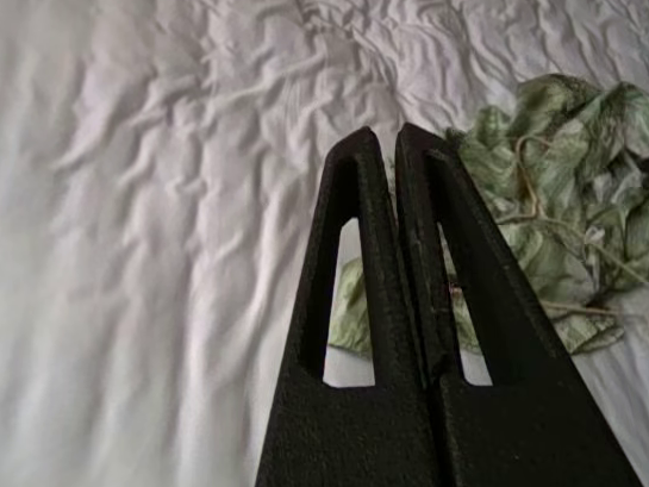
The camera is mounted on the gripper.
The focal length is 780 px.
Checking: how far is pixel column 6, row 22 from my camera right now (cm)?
Maybe 75.8 cm.
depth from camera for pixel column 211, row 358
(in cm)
Looks like 68.2 cm.
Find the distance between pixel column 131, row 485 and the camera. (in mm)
About 608 mm.
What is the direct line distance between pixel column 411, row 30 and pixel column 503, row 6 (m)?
About 0.187 m, straight-line.
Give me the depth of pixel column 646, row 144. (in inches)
39.9 in, roughly.
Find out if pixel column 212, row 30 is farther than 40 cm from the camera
Yes
